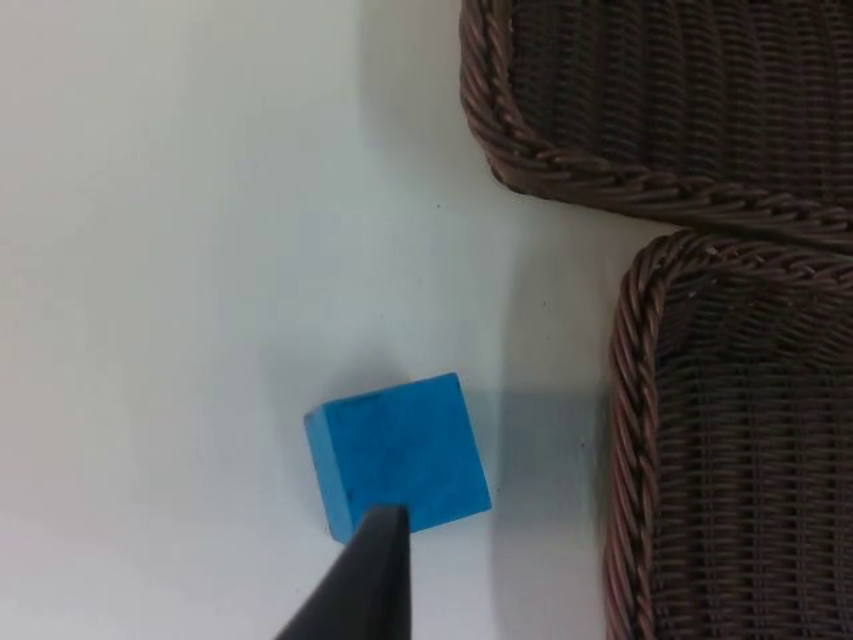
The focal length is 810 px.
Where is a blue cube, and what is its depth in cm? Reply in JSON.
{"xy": [395, 446], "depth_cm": 27.5}
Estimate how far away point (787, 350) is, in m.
0.366
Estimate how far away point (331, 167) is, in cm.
34.0
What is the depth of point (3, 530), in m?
0.279
